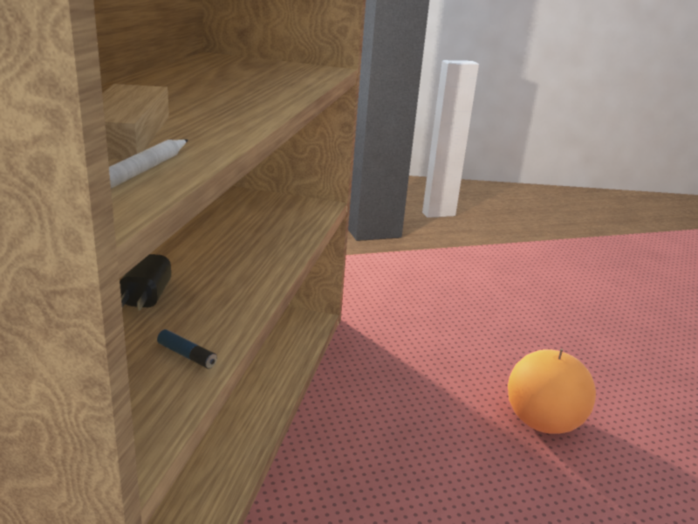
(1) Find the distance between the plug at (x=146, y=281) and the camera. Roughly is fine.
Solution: The camera sees the plug at (x=146, y=281) at a depth of 46 centimeters.
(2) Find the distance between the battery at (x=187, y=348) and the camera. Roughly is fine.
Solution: The camera sees the battery at (x=187, y=348) at a depth of 42 centimeters.
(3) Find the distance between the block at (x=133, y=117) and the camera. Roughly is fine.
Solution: The camera sees the block at (x=133, y=117) at a depth of 35 centimeters.
